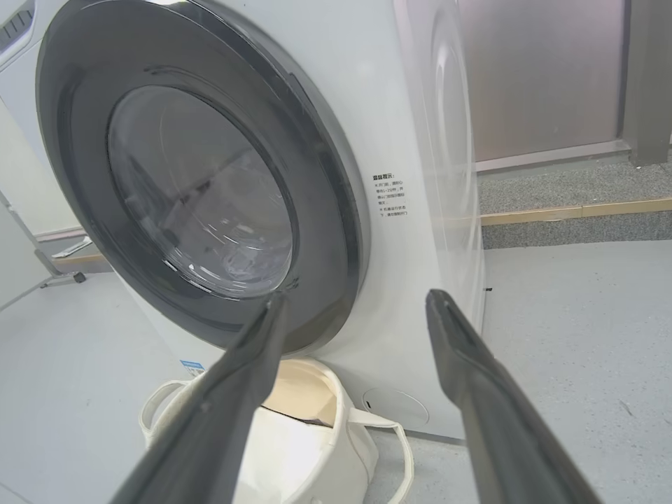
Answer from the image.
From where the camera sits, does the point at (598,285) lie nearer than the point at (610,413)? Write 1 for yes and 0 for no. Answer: 0
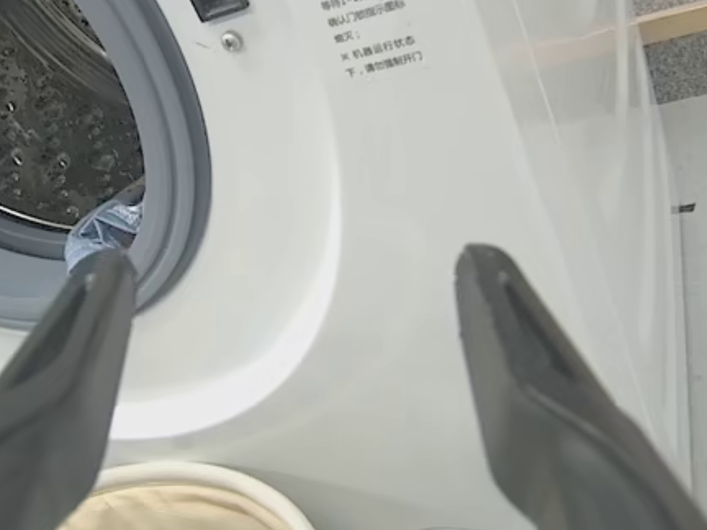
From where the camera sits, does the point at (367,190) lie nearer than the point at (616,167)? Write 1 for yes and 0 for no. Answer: 1
